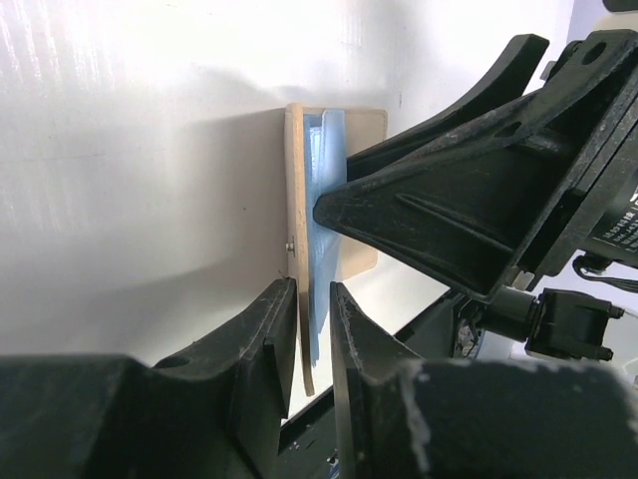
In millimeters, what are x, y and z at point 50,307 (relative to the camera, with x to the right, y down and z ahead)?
(-86, 21, 121)

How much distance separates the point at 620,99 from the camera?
11.9 centimetres

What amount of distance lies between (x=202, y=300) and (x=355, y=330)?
9.7 cm

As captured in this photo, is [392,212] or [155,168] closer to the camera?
[155,168]

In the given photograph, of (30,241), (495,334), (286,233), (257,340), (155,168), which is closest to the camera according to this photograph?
(257,340)

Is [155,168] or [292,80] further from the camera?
[292,80]

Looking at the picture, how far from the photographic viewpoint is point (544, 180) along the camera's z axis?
0.470ft

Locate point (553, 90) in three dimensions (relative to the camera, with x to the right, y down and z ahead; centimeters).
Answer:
(8.2, -5.4, 13.5)

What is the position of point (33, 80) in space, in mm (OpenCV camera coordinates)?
(-80, -45, 106)

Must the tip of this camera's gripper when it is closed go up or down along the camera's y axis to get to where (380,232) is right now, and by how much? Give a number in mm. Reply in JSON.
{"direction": "up", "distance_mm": 21}

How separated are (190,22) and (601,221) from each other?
0.172 meters

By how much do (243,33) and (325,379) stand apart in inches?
8.31

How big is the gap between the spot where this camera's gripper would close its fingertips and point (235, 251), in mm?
46

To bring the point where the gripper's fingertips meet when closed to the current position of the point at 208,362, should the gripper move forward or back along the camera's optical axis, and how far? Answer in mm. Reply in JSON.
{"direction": "back", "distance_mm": 78}

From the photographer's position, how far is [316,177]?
0.158 meters

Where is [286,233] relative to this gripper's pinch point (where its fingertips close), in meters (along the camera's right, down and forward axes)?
(-0.014, -0.021, 0.052)

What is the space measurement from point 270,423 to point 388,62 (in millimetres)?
219

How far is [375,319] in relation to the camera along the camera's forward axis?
0.305 metres

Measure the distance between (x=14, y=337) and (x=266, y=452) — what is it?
0.086 m

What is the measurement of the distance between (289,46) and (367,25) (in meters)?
0.065

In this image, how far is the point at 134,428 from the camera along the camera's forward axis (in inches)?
1.44

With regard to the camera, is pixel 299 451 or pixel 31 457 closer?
pixel 31 457

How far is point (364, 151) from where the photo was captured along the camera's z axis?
0.197m

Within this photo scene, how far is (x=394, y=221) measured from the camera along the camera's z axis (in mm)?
167

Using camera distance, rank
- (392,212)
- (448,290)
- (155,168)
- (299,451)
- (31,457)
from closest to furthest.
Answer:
(31,457), (155,168), (392,212), (299,451), (448,290)

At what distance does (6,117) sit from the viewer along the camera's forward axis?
0.339ft

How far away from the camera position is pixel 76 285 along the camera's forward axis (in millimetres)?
126
